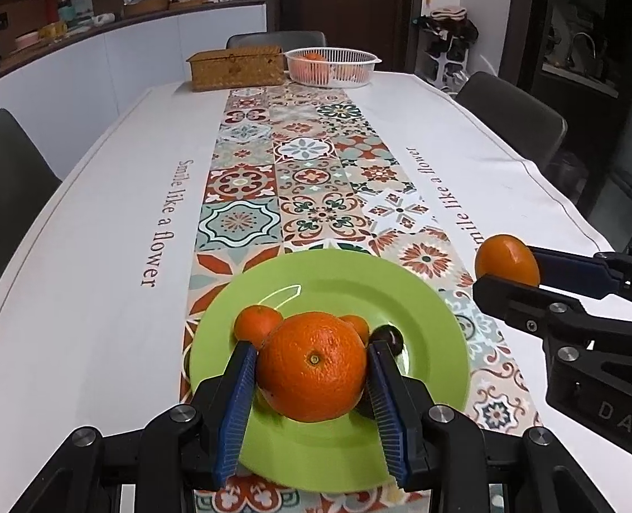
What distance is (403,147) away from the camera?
22.24 inches

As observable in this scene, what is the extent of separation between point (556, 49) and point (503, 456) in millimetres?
2990

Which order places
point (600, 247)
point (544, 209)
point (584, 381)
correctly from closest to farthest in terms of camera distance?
point (584, 381) → point (600, 247) → point (544, 209)

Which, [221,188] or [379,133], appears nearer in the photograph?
[221,188]

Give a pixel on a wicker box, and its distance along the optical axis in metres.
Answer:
(237, 66), 0.798 metres

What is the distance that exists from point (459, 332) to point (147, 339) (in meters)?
0.28

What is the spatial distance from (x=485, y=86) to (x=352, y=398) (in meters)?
0.89

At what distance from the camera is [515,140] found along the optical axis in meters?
0.62

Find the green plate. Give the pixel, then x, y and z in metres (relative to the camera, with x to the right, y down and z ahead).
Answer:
[343,285], at (0.026, 0.027, 0.317)

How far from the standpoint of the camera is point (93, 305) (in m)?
0.30

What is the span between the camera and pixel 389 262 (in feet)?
1.07

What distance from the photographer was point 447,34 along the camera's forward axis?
1.60 m

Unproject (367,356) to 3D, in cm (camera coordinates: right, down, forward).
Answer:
(1.7, 3.3, 11.0)

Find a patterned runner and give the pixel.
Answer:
(310, 174)

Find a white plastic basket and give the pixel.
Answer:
(360, 59)

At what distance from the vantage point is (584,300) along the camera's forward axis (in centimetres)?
31.6

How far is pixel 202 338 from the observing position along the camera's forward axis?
25.9cm

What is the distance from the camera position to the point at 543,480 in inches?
1.84

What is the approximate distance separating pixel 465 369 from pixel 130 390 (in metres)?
0.27

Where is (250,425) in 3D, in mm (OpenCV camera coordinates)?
(-45, 118, 216)
